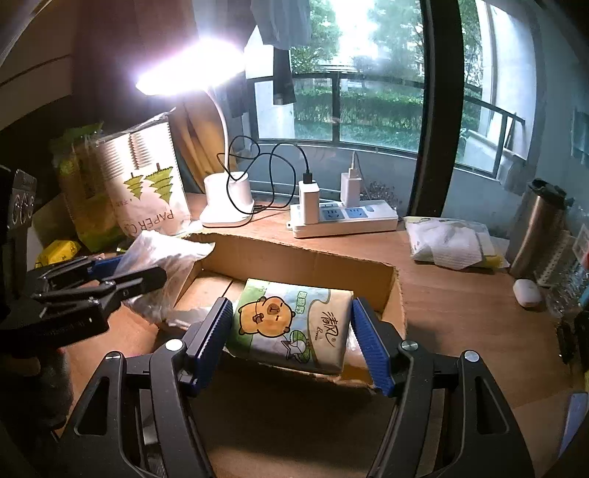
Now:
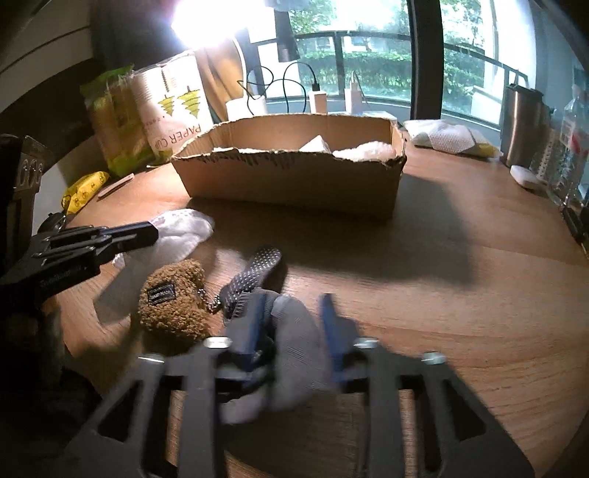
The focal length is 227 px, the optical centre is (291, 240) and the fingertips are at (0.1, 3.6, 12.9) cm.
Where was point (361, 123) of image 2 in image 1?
[355, 267]
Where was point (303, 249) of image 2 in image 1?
[274, 427]
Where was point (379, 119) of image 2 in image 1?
[379, 265]
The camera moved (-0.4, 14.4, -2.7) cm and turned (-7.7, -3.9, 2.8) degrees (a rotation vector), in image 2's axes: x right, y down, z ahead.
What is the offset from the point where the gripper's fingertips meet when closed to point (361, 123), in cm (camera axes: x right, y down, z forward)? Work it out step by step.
Same point in image 1: (355, 267)
Lens distortion: too large to triangulate
Depth by eye ≈ 25.3 cm
Right of the camera ≈ 9.0 cm
Down from the camera ≈ -15.0 cm
From the fingertips = (right, down, depth) - fingertips = (9.0, -15.0, 25.3) - (0.1, 3.6, 12.9) = (8.9, -18.6, 12.4) cm
Is that point where the fingertips would close? no
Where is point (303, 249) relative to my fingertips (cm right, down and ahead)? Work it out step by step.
Same point in image 1: (274, 427)
Lens distortion: too large to triangulate
Depth by eye ≈ 19.7 cm
Right of the camera = (x - centre x) × depth / focal length = (303 - 291) × 19.7 / 227 = 1.0 cm
Down from the camera = (y - centre y) × depth / focal length = (249 - 240) × 19.7 / 227 = 0.8 cm
From the fingertips = (right, down, depth) - fingertips = (1.0, 0.8, 19.7) - (0.1, 3.6, 12.9) = (0.9, -2.8, 6.8) cm
Is that point where the fingertips would close? no
